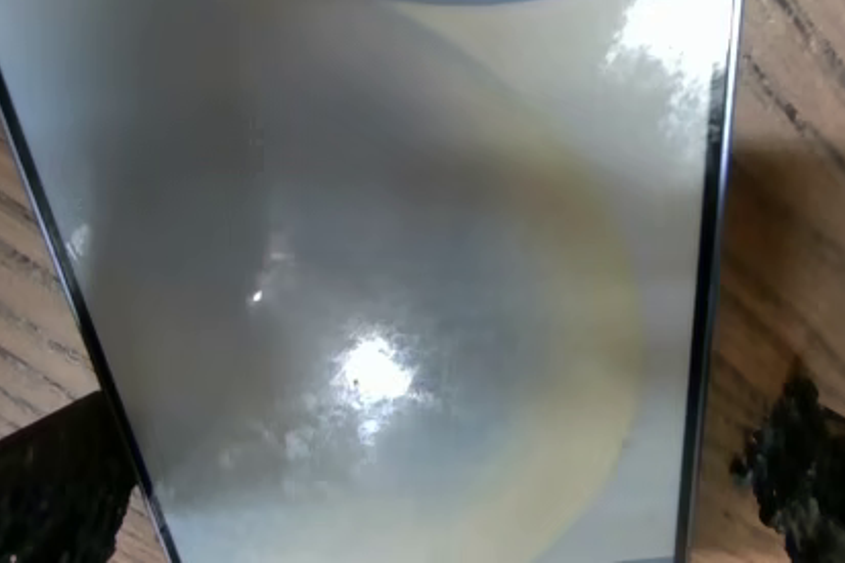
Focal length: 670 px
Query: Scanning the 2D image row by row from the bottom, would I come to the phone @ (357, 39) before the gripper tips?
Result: no
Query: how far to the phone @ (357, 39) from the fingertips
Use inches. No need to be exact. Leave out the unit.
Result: 2
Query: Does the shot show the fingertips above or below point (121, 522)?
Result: above
